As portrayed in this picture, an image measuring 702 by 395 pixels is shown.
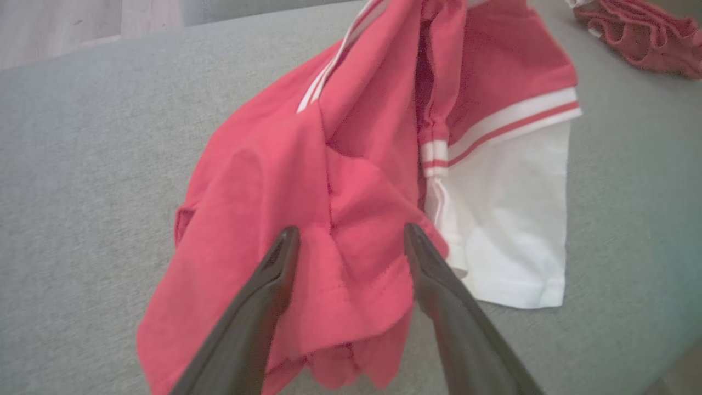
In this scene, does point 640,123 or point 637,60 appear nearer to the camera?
point 640,123

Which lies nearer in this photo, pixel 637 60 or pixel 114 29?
pixel 637 60

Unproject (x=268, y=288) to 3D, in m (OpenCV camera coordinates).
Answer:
(-0.023, 0.023, 0.076)

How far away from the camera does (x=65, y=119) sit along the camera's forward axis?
20.3 centimetres

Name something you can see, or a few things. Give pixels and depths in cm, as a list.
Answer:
- garment (340, 181): 11.0 cm

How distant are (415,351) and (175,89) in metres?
0.27

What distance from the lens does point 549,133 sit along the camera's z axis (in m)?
0.14

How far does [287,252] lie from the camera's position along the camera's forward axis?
0.09m

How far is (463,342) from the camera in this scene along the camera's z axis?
0.206ft

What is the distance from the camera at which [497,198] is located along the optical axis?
16.5cm

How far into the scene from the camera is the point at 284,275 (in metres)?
0.08

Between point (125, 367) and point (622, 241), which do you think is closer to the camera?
point (125, 367)

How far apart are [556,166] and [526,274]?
0.232ft

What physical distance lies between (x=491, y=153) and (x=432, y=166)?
0.04 m

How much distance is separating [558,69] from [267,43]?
251mm

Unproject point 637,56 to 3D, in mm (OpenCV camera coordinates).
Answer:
(344, -183, 297)

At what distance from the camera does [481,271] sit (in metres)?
0.17

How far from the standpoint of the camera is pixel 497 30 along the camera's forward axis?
0.394 ft
